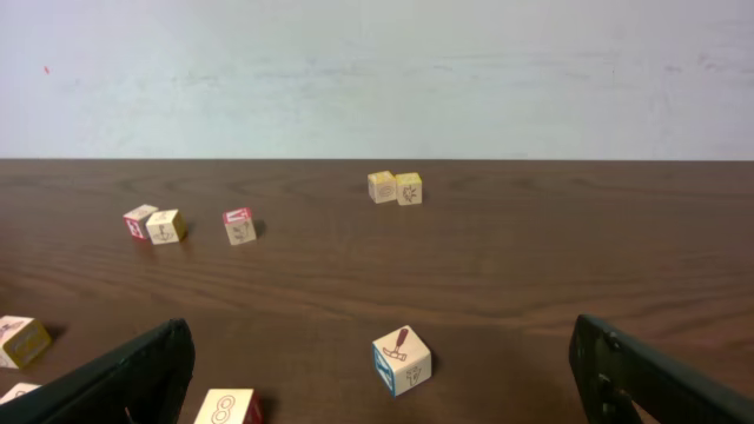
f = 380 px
<question>does the red-faced cube at (137, 217) fall within 300 mm of gripper tips</question>
<answer>Nope</answer>
